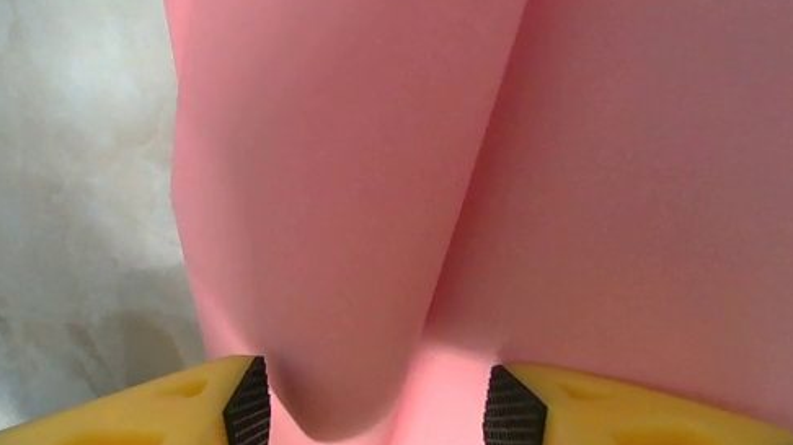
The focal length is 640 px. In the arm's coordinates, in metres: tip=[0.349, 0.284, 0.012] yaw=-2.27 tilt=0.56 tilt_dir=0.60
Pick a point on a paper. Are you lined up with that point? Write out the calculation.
Paper: pixel (402, 72)
Going straight down, the gripper lands at: (403, 371)
Offset right in the picture ≈ 0.000 m
Offset up in the picture ≈ 0.045 m
Picture right, in the arm's axes = (cos(yaw), sin(yaw)) = (cos(-2.27), sin(-2.27)) = (-0.644, -0.765)
Picture up, in the arm's axes = (-sin(yaw), cos(yaw)) = (0.765, -0.644)
Move = offset right × picture right + offset up × picture up = 0.000 × (-0.644, -0.765) + 0.045 × (0.765, -0.644) = (0.034, -0.029) m
New position = tip + move = (0.349, 0.284) + (0.034, -0.029) = (0.383, 0.255) m
Distance to move = √(0.034² + (-0.029)²) = 0.045 m
Lined up (within 0.02 m)? 0.045 ≥ 0.02, so no
